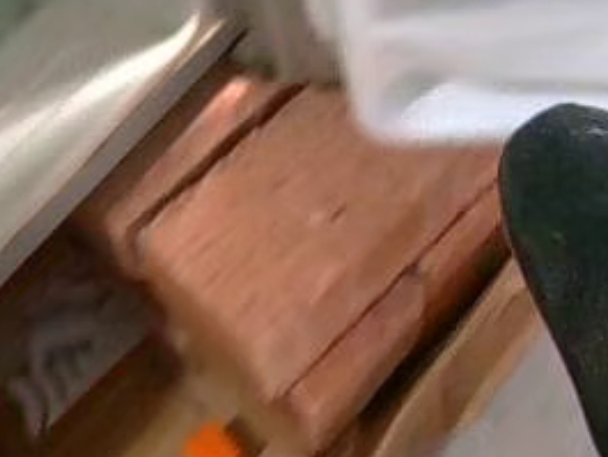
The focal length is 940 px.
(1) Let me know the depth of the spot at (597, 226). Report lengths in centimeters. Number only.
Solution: 8.6
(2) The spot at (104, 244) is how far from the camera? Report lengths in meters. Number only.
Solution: 0.514
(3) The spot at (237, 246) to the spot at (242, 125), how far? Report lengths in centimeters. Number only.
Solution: 7.4
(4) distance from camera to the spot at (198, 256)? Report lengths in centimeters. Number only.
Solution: 46.1
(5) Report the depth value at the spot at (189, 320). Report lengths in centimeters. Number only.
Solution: 51.0
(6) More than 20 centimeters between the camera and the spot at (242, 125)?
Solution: Yes.
